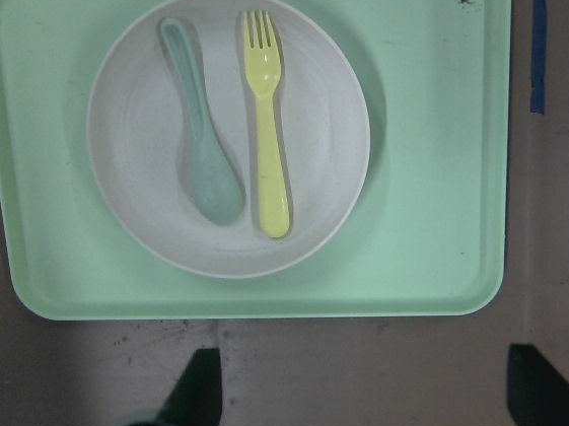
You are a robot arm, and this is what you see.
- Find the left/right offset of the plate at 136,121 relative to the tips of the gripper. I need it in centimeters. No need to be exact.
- left: 15 cm
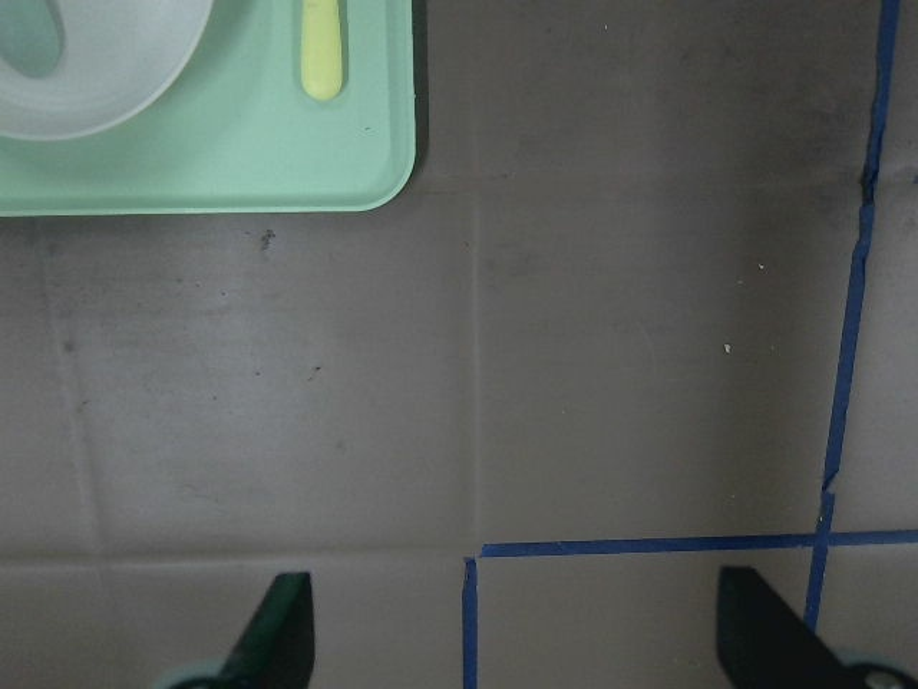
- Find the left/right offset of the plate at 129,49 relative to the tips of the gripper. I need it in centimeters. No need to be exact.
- left: 19 cm
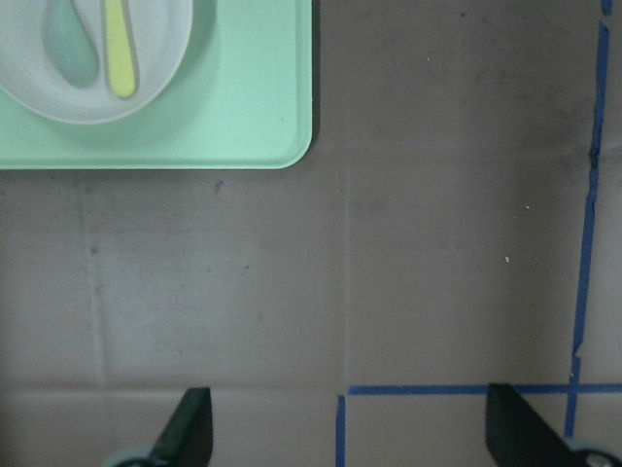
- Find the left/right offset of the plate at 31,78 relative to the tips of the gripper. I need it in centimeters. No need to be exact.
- left: 27 cm
